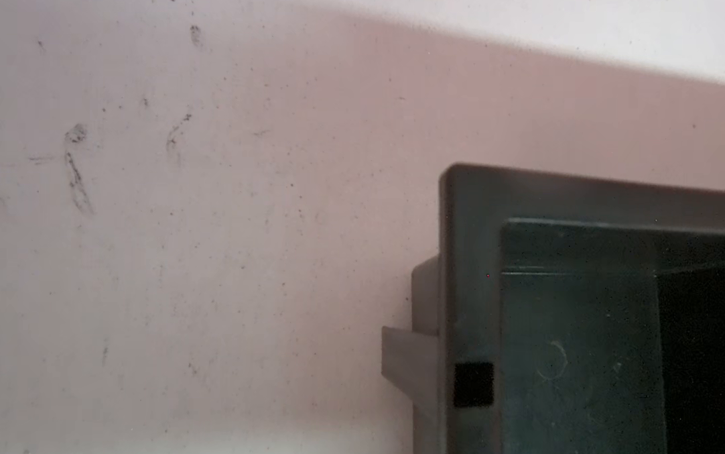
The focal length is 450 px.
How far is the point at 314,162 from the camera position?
15.3cm

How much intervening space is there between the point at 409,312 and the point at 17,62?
0.412 feet

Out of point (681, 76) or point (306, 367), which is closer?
point (306, 367)

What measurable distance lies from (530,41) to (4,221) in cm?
17.1

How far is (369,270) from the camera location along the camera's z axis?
0.149 meters

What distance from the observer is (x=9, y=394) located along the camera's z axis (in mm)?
136

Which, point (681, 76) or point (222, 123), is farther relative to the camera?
point (681, 76)

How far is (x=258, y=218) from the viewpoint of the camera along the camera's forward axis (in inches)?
5.85

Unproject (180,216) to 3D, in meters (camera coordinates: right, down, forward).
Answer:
(-0.050, -0.002, 0.147)

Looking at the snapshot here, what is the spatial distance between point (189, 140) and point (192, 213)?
0.067ft

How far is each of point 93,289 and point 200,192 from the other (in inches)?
1.43

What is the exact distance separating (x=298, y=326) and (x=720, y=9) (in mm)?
224

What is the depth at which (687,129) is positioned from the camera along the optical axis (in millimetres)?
170

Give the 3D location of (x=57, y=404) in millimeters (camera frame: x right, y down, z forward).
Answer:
(-77, 44, 136)

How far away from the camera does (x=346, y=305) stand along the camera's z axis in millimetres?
147

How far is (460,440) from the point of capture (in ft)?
0.239

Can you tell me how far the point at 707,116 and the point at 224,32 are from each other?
0.191 meters

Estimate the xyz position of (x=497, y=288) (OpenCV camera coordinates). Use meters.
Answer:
(0.025, 0.010, 0.079)

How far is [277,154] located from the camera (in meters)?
0.152

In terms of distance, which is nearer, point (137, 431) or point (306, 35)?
point (137, 431)

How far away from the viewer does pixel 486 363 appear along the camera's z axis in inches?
2.99
